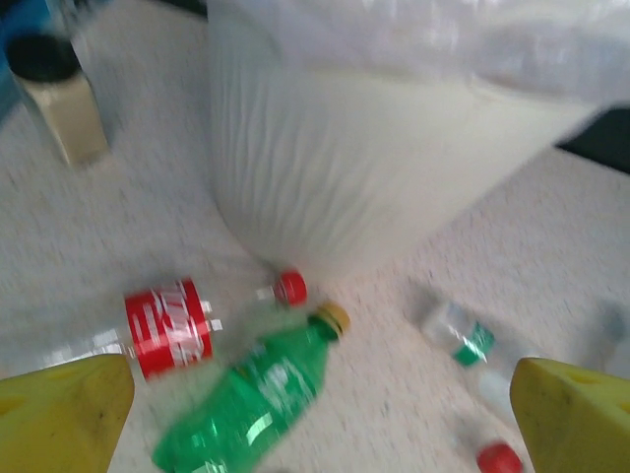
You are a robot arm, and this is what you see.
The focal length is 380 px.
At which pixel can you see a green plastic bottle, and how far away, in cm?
251,404, 24.0 centimeters
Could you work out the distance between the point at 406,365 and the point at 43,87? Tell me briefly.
Roughly 36.0 centimeters in a straight line.
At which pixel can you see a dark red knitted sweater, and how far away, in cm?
I don't see any dark red knitted sweater in this image.
